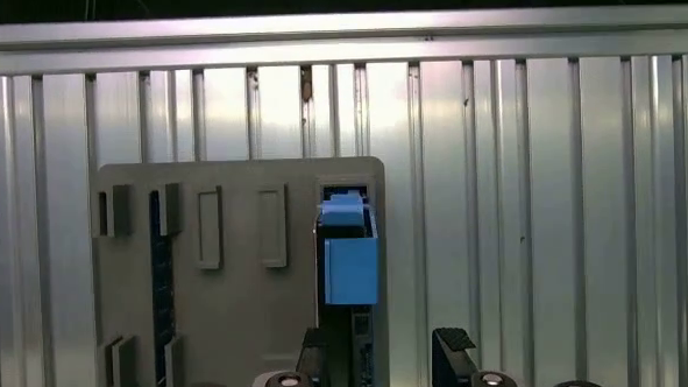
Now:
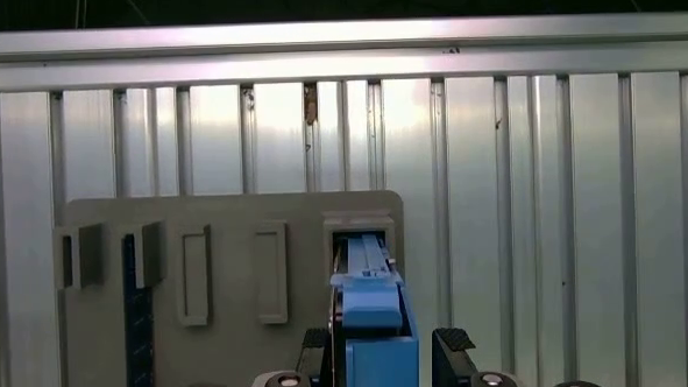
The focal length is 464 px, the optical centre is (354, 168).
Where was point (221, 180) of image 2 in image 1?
[230, 148]
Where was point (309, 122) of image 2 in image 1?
[305, 100]
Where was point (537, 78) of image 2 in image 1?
[499, 62]
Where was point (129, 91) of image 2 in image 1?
[152, 73]
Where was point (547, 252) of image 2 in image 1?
[507, 210]
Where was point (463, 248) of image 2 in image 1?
[436, 207]
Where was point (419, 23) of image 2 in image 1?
[398, 16]
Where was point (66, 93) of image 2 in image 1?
[99, 75]
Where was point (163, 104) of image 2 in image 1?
[181, 84]
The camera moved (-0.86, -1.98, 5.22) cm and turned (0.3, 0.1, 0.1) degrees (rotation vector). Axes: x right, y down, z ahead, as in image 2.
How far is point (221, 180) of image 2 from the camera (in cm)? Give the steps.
Same point in image 1: (230, 148)
Lens distortion: small
Corrected for the turn = (230, 148) rotated by (-0.3, -0.1, -0.1) degrees = (229, 151)
Disparity in y = 151 - 180 = -29 px
Pixels from centre = 151 - 168 = -17 px
Depth = (focal length * move down - pixels from centre * move ahead) / disparity = (464 * (-1.98) - (-17) * 5.22) / (-29) = (-918.72 - (-88.74)) / (-29) = -829.98 / (-29) = 28.6 cm
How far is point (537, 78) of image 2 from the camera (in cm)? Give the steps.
Same point in image 1: (499, 62)
Lens distortion: small
Corrected for the turn = (499, 62) rotated by (-0.3, -0.1, -0.1) degrees = (498, 64)
Disparity in x = 498 - 537 = -39 px
Pixels from centre = 498 - 354 = 144 px
Depth = (focal length * move right - pixels from centre * move ahead) / disparity = (464 * (-0.86) - 144 * 5.22) / (-39) = (-399.04 - 751.68) / (-39) = -1150.72 / (-39) = 29.5 cm
